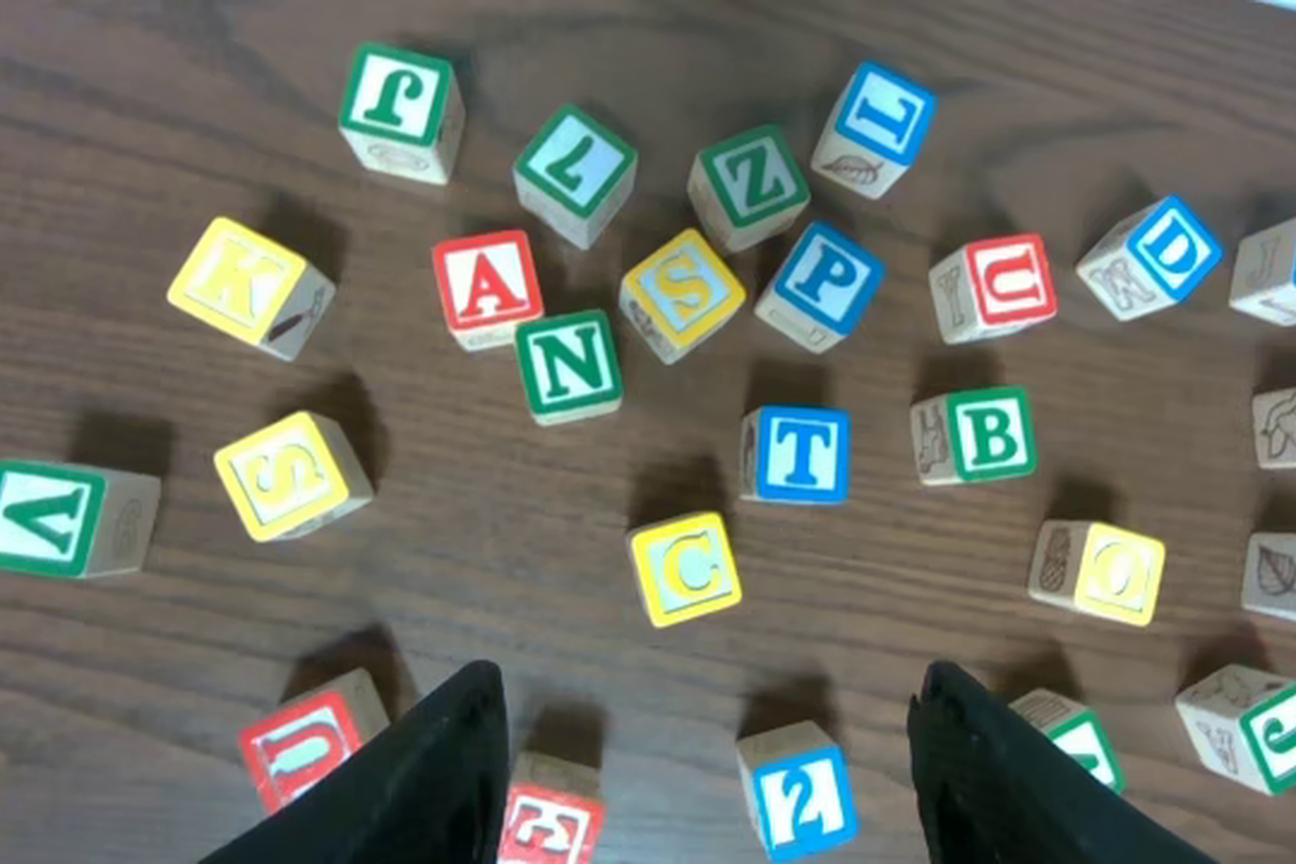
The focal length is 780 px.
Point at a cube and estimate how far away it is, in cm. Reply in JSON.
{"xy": [66, 514], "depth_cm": 21.9}
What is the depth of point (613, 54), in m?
0.287
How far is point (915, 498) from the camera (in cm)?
28.9
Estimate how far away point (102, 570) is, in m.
0.225
